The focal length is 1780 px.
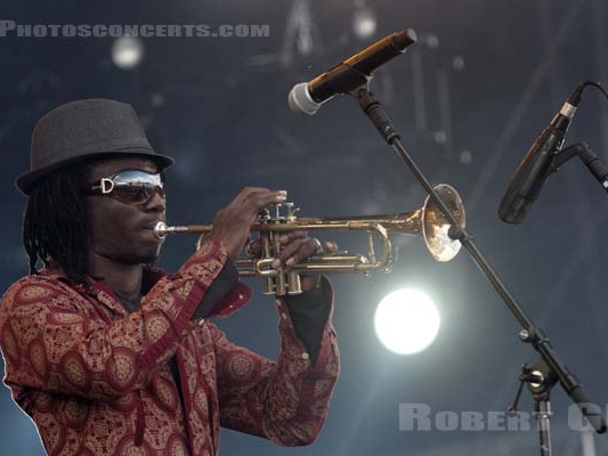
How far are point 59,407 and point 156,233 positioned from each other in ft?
2.52

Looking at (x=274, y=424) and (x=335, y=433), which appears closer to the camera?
(x=274, y=424)

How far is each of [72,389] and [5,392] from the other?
7724mm

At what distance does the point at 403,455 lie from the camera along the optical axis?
46.2 feet

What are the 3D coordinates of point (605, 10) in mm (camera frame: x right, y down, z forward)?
(2367, -1708, 13944)

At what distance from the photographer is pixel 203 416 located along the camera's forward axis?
607 cm

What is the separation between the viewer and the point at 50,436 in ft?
18.2

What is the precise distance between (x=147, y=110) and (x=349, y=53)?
62.7 inches

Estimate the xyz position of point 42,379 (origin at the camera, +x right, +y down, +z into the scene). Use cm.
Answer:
(-78, 45, 531)

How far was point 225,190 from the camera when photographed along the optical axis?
44.6ft

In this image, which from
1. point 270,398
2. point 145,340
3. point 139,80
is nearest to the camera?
point 145,340

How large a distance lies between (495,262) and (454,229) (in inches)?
398

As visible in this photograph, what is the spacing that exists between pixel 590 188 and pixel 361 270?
26.8 ft

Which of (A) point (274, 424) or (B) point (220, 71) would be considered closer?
(A) point (274, 424)

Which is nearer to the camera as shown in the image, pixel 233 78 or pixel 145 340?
pixel 145 340

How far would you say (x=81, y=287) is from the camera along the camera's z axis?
583 cm

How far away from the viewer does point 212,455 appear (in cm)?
610

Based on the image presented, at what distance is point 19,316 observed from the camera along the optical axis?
5428mm

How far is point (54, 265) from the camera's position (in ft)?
19.9

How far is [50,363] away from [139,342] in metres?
0.29

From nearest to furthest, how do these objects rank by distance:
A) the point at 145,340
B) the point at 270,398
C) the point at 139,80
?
the point at 145,340, the point at 270,398, the point at 139,80

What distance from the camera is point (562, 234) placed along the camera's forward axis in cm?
1418

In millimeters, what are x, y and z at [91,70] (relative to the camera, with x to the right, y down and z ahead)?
(-1488, -1108, 12472)
